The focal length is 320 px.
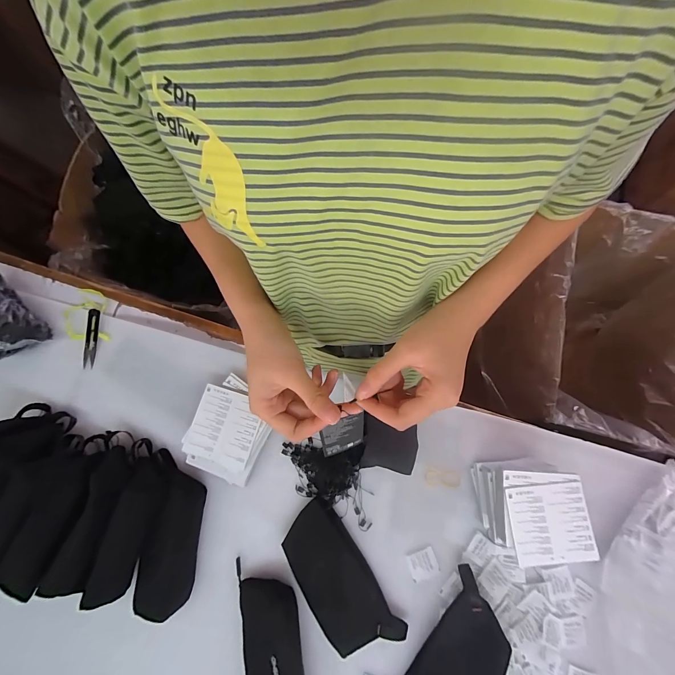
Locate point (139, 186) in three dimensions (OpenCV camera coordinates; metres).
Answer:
(-0.188, -0.144, 0.304)

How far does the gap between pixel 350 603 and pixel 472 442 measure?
0.975ft

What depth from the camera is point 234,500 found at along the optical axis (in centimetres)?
50.6

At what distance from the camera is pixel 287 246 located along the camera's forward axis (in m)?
0.235

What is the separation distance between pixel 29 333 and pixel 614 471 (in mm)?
969

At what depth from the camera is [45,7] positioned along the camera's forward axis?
0.176 metres

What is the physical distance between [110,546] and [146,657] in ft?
0.697

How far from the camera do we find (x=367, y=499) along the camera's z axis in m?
0.500

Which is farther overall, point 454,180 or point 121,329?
point 121,329

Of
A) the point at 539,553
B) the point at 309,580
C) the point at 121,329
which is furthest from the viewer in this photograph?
the point at 121,329

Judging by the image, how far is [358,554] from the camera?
1.577 feet

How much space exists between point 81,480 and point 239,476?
0.215 m

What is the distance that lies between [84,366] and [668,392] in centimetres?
125.3

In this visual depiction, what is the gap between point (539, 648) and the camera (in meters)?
0.445

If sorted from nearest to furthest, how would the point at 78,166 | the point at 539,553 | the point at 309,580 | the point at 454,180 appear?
the point at 454,180
the point at 539,553
the point at 309,580
the point at 78,166

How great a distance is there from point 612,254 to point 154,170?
1124 millimetres

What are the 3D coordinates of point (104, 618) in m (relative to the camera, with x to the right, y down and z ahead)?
(-0.371, 0.447, 0.507)

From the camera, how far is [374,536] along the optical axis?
48.8 cm

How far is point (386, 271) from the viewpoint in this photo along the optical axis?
0.244m

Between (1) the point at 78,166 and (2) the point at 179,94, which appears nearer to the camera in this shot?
(2) the point at 179,94

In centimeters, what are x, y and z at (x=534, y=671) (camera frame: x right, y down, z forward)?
(27.4, 46.5, 44.4)

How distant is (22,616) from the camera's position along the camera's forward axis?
1.770 feet
